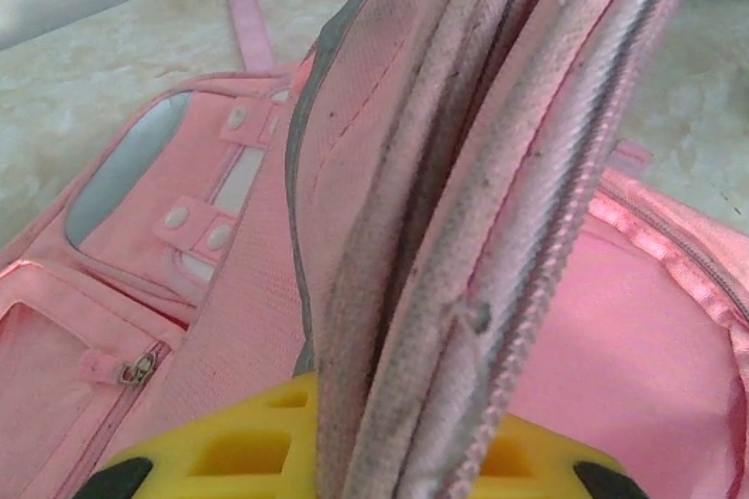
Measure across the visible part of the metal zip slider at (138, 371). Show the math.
True size ~ 1.9 cm
Endpoints: (117, 382), (155, 363)
Size in the image = sqrt((155 - 117)**2 + (382 - 363)**2) = 42 px
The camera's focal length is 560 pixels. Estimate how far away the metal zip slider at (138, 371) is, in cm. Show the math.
Distance from the camera = focal length * true size / size in the image = 560 * 1.9 / 42 = 25.3 cm
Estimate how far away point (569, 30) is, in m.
0.060
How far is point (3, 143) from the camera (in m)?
0.432
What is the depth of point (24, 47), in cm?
49.4
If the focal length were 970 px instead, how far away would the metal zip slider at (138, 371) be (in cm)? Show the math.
Distance from the camera = focal length * true size / size in the image = 970 * 1.9 / 42 = 43.9 cm
